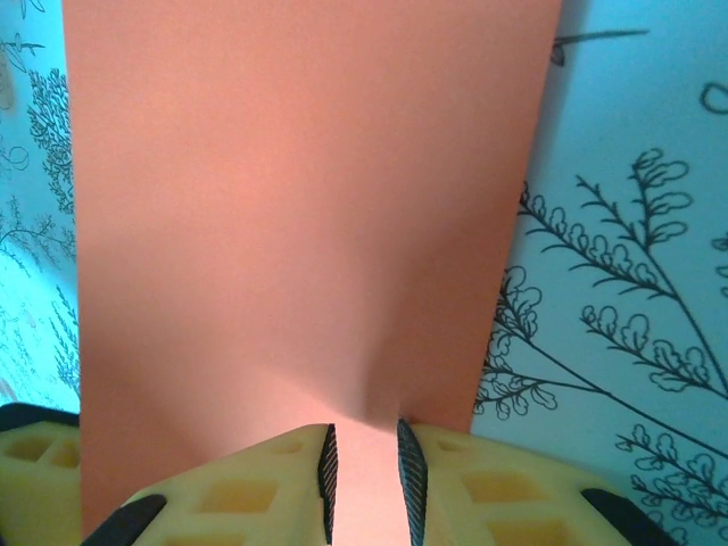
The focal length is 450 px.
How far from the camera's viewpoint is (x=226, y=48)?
7.6cm

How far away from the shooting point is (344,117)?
0.231 ft

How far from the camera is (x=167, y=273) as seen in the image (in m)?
0.104

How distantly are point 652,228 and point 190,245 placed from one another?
0.281ft

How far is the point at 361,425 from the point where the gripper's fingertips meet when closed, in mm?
4

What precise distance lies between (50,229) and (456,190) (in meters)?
0.173

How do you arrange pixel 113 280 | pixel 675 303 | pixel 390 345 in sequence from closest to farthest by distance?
pixel 675 303 → pixel 390 345 → pixel 113 280

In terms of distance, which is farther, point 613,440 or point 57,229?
point 57,229

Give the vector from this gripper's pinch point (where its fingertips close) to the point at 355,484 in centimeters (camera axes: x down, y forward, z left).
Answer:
(1.5, 1.2, 0.4)

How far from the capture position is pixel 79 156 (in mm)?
103

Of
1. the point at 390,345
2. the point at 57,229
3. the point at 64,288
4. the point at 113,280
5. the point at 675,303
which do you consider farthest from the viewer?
the point at 64,288

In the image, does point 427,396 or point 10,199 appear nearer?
point 427,396

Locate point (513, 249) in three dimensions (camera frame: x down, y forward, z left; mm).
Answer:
(-3, 64, -21)

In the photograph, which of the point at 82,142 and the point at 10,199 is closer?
the point at 82,142

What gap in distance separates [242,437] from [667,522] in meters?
0.091

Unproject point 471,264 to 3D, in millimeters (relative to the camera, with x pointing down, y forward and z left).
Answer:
(-1, 68, -16)

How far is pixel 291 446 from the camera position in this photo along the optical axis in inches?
3.08

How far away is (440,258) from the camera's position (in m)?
0.070

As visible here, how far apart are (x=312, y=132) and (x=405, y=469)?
0.066 meters

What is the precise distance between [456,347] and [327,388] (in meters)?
0.033

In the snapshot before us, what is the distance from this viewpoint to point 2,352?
32.3cm

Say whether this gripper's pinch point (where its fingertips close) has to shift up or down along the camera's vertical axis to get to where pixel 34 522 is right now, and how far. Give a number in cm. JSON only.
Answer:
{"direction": "down", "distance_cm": 3.4}

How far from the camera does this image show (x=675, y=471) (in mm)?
62

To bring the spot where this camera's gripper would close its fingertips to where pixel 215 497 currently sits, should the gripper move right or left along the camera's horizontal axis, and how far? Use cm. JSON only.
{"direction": "left", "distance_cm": 2.4}

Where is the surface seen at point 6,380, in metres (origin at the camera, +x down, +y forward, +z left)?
(0.089, 0.360, 0.296)

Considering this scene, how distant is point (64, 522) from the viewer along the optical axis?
0.403 feet

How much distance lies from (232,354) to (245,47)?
0.066 meters
